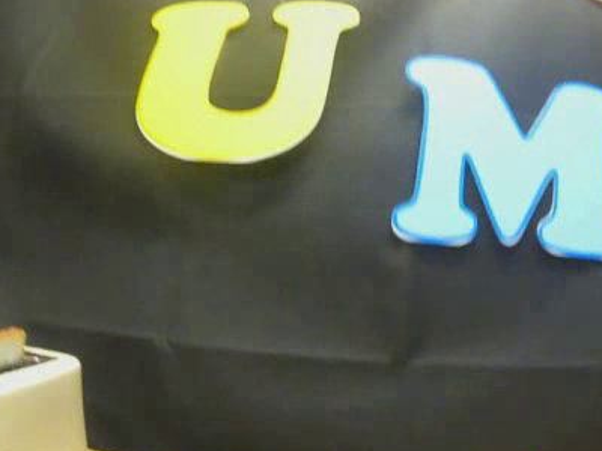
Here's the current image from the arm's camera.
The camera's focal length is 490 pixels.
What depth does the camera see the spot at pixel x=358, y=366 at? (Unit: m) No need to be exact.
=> The spot at pixel x=358, y=366 sits about 0.57 metres away.
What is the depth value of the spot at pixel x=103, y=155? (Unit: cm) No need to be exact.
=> Maybe 65 centimetres.
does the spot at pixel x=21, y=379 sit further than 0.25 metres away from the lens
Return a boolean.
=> true
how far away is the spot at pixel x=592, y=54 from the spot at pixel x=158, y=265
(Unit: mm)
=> ~718 millimetres
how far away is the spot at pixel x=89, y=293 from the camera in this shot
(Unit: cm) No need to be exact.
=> Maybe 62 centimetres.
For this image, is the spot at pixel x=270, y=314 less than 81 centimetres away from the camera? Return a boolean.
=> true
